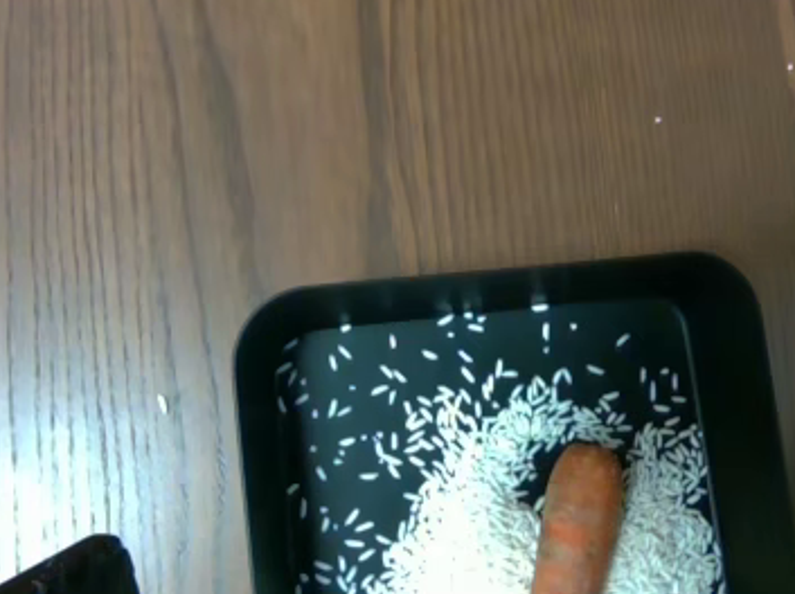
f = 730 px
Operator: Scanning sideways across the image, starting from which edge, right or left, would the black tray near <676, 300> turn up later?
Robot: left
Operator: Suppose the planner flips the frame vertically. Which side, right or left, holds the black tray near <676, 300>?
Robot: right
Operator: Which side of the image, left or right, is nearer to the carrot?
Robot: right
